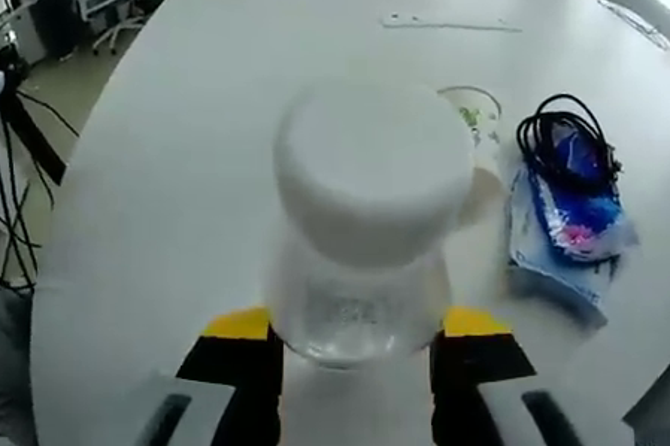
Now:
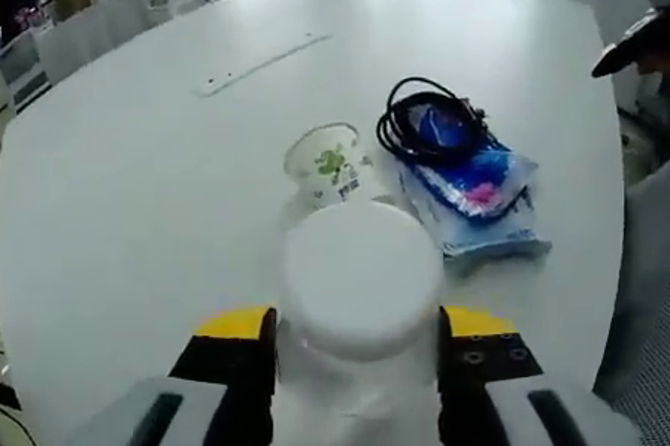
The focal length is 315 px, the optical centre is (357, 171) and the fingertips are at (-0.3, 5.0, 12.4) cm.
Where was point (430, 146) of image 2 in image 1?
[558, 164]
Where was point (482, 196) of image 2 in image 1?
[576, 235]
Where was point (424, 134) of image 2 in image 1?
[558, 152]
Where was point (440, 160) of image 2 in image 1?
[560, 182]
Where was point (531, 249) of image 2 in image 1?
[588, 314]
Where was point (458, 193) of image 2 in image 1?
[558, 221]
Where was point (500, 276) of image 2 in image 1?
[546, 319]
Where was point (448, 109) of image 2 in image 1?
[591, 145]
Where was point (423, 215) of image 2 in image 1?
[515, 220]
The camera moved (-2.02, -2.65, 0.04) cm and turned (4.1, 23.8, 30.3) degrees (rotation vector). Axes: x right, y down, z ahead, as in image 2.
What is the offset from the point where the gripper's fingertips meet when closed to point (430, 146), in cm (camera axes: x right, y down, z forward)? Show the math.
Same point in image 1: (558, 164)
Lens distortion: too large to triangulate
Depth ≈ 29.0 cm
Right of the camera = (x - centre x) · depth / focal length = (430 - 357) · 29.0 / 315 = 6.7 cm
Down from the camera = (y - centre y) · depth / focal length = (146 - 171) · 29.0 / 315 = -2.3 cm
From the fingertips = (right, down, depth) - fingertips = (6.7, -2.3, 29.0) - (-0.3, 5.0, 12.4) = (7.0, -7.3, 16.6) cm
Is that point where the fingertips would close? no
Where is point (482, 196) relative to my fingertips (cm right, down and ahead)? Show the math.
Same point in image 1: (576, 235)
Lens distortion: too large to triangulate
Depth ≈ 26.5 cm
Right of the camera ≈ 11.2 cm
Down from the camera ≈ 2.2 cm
From the fingertips = (right, down, depth) - fingertips = (11.2, 2.2, 26.5) - (-0.3, 5.0, 12.4) = (11.5, -2.8, 14.1) cm
Is that point where the fingertips would close? no
